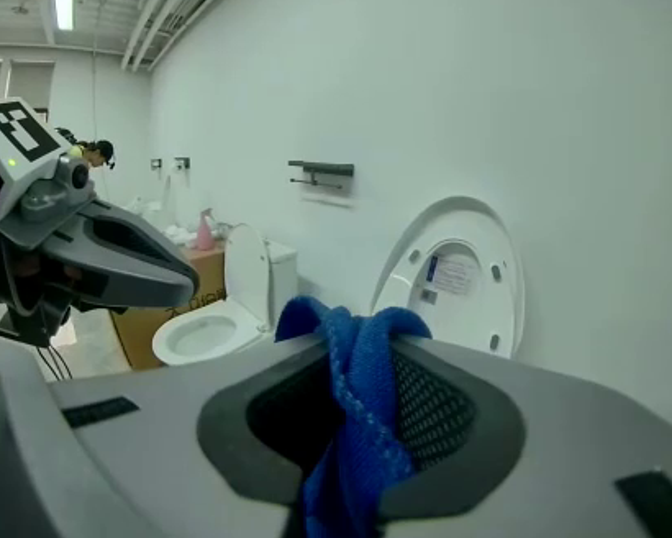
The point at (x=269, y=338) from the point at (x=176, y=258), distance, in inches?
about 38 in
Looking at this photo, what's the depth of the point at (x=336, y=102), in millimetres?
about 882 mm
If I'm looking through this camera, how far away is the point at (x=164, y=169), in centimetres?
about 258 cm
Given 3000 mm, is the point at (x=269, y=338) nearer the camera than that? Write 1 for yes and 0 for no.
1
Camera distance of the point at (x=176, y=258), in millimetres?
about 182 mm
